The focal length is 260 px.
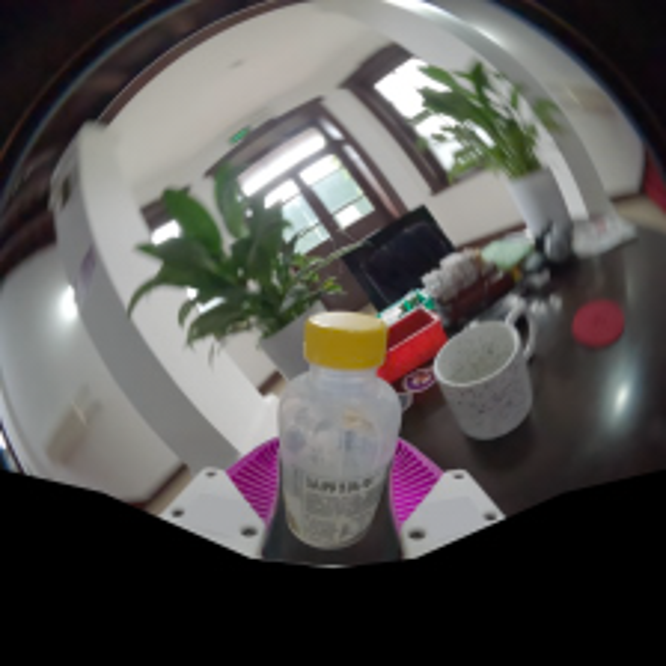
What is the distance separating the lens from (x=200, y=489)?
77 mm

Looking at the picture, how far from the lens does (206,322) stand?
16.78 inches

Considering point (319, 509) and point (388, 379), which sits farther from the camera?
point (388, 379)

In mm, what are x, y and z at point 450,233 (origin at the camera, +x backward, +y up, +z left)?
(-2946, 1274, -1502)

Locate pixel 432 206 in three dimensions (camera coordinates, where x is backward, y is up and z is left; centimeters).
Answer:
(-285.2, 158.9, -124.9)

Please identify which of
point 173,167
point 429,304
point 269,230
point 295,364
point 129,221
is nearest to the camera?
point 269,230

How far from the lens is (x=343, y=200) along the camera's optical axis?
10.740ft

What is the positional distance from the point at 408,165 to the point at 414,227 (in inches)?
101.63

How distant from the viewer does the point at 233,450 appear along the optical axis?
1.045 meters

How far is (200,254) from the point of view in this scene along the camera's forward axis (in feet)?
1.171

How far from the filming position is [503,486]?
0.151 meters

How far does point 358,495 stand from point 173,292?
1.435 meters

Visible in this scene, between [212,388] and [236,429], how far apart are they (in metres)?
0.230

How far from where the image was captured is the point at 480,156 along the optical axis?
19.77 inches

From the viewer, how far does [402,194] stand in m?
2.847

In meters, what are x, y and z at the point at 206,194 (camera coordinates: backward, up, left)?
(-2.862, 1.869, 1.730)

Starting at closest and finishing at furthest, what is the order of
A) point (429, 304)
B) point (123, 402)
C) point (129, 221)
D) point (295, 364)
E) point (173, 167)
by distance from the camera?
point (429, 304), point (295, 364), point (129, 221), point (123, 402), point (173, 167)

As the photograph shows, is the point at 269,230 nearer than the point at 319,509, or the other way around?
the point at 319,509

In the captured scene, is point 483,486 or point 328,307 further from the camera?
point 328,307

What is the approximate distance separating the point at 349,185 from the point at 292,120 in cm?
127.7

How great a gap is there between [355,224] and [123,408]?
150.19 inches

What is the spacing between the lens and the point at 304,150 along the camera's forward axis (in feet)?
9.912

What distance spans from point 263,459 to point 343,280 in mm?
3593
